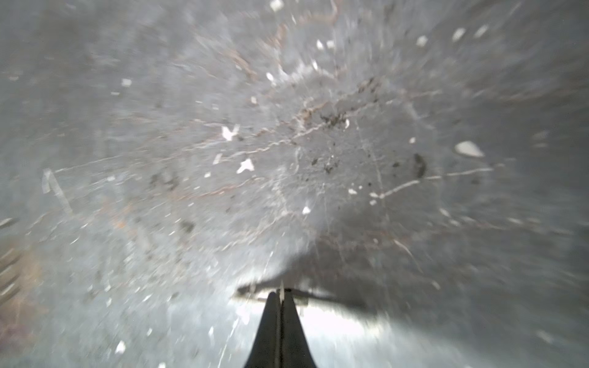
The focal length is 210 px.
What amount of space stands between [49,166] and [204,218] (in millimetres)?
219

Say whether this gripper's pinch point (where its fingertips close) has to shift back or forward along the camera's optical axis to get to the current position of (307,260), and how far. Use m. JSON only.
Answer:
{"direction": "forward", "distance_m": 0.023}

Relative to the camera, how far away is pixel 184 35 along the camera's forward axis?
14.7 centimetres

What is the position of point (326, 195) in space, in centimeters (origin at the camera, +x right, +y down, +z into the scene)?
(2.4, 0.6, 11.2)

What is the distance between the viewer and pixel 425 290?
0.315 ft

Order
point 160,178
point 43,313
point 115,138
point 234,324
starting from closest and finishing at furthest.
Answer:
1. point 234,324
2. point 160,178
3. point 115,138
4. point 43,313

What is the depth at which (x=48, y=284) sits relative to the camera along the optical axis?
232mm

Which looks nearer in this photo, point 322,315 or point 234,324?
point 322,315

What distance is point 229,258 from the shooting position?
13.8cm

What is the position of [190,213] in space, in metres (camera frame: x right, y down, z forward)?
(-0.066, 0.020, 0.149)

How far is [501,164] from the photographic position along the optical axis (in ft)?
0.279

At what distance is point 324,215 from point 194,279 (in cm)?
10.5

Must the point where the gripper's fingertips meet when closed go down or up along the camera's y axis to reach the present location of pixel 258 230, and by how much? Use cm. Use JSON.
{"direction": "up", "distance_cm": 2.4}

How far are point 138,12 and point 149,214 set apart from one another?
0.151 metres

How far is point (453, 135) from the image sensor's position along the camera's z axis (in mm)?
91

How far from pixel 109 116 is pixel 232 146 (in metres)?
0.133

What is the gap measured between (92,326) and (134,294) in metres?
0.077

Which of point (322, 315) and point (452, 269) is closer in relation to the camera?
point (452, 269)

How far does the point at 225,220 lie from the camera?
0.138m

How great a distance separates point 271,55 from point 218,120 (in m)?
0.051

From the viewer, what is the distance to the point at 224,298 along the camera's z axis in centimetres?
14.0

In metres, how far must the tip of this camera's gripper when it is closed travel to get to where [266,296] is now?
0.037

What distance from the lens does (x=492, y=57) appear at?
85 mm

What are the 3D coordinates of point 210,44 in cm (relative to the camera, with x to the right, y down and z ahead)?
(-4.8, -8.8, 13.9)

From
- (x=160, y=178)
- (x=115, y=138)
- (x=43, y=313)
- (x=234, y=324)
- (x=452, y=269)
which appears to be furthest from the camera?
(x=43, y=313)

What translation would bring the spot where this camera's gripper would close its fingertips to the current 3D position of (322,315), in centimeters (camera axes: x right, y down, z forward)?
(2.4, 1.8, 2.0)

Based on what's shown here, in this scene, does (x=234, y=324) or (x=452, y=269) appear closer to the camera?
(x=452, y=269)
